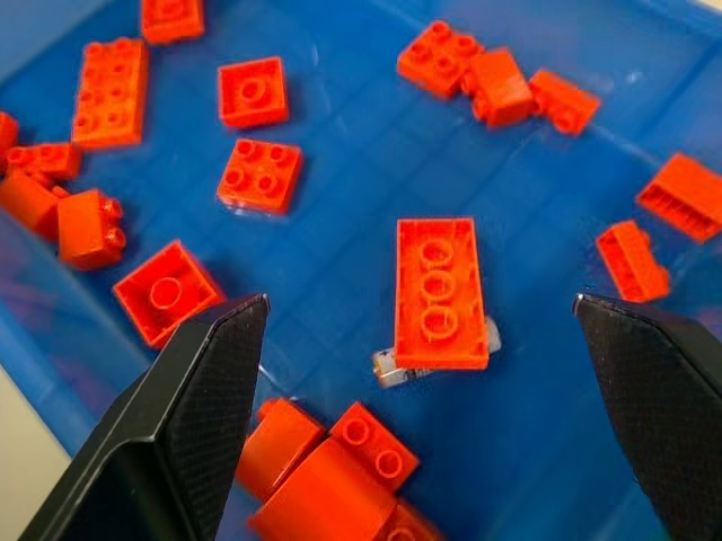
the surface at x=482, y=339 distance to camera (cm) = 15
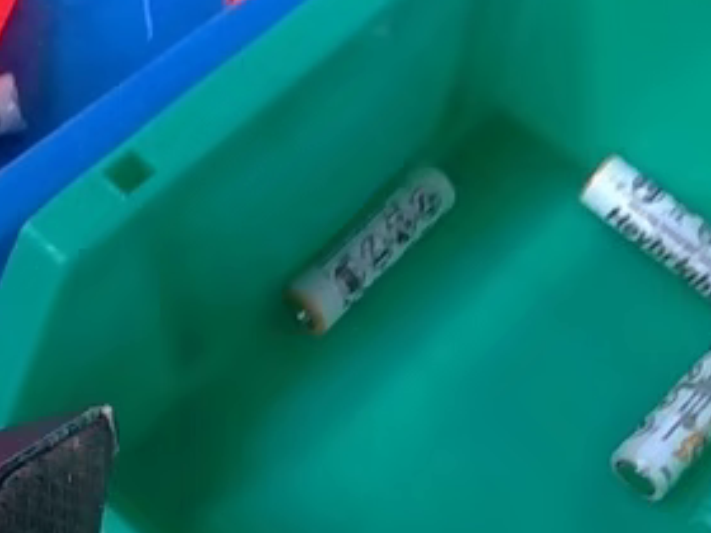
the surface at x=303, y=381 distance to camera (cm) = 24
